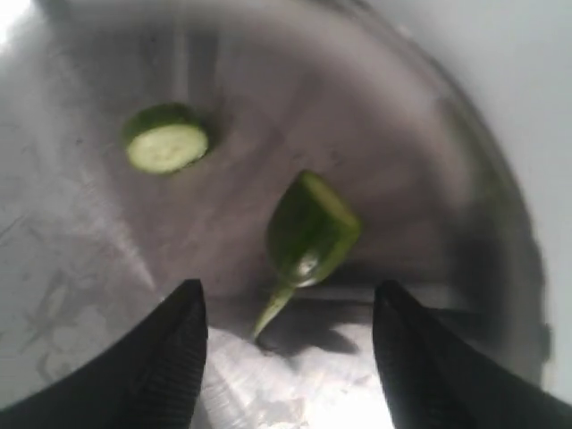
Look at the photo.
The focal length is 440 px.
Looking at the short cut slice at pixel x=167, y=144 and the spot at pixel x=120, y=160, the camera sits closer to the short cut slice at pixel x=167, y=144.
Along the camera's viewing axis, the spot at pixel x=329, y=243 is 13.6 centimeters out.
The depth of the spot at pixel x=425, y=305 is 14.7 centimeters.
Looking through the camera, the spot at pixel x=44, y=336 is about 16.5 centimeters away.
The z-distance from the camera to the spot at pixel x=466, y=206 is 14.7 centimeters.
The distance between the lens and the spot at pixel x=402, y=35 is 15.4 centimeters.
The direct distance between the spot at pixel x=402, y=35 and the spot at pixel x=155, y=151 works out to 9.4 centimeters.
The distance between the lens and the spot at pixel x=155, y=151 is 14.2 centimeters.
